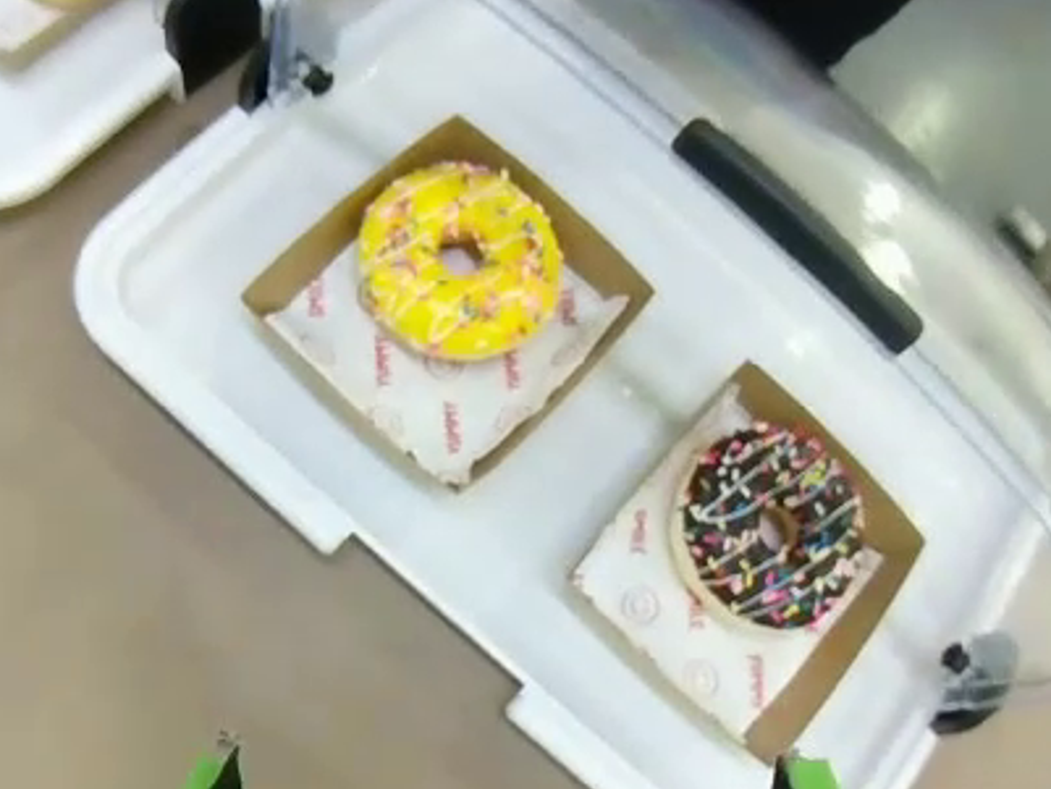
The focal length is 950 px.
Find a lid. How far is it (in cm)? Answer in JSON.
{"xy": [916, 339], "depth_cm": 25.9}
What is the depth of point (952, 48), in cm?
172.5
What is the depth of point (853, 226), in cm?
27.8
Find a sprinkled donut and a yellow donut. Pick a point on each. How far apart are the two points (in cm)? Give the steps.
Sprinkled donut: pixel (764, 530), depth ≈ 42.2 cm
Yellow donut: pixel (449, 313), depth ≈ 40.6 cm
Offset in the image plane ≈ 17.2 cm
Depth offset = 42.2 - 40.6 = 1.6 cm
Straight-line distance = √(offset in the image plane² + depth offset²) = √(17.2² + 1.6²) = 17.3 cm
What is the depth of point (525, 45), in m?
0.479
